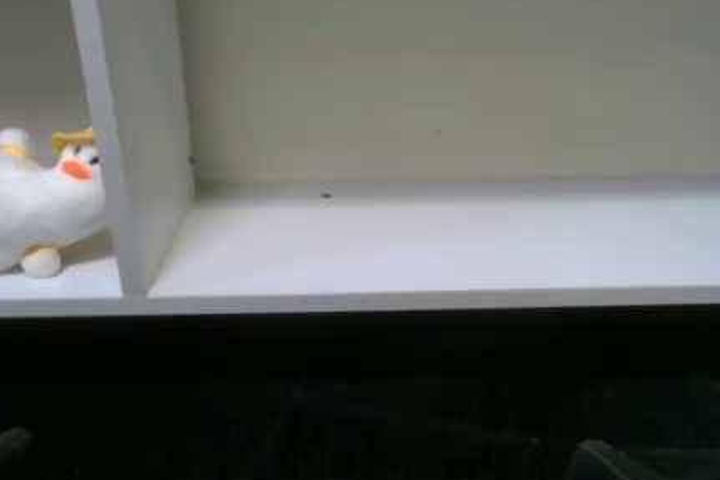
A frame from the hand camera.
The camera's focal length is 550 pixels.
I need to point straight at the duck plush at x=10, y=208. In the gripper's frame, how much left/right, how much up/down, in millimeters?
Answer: left: 171, down: 40
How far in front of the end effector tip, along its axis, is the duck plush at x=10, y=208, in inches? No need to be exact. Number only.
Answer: 9
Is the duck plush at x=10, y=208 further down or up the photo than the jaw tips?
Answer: up
